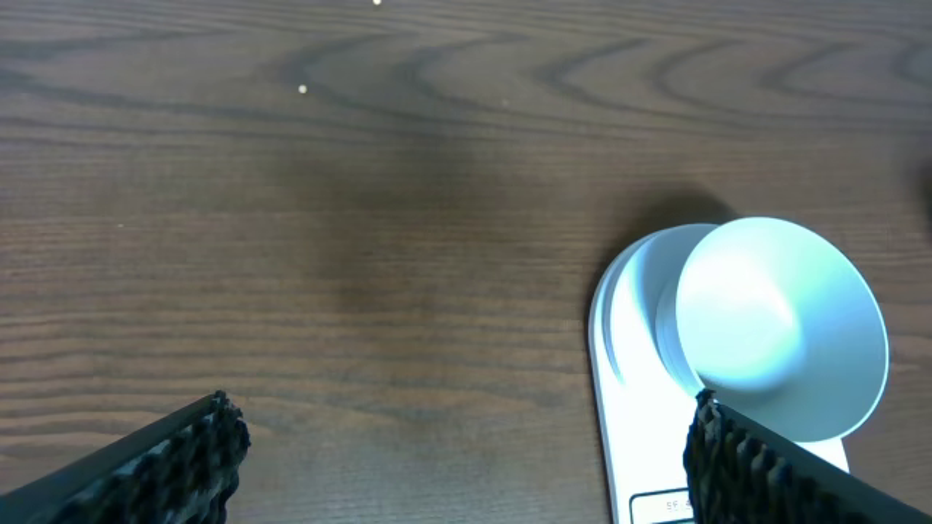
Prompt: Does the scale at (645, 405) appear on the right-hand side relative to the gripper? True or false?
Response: true

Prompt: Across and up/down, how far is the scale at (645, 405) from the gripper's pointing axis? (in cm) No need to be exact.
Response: 11 cm right / 13 cm down

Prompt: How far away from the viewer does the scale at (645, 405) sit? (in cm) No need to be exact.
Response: approx. 28 cm

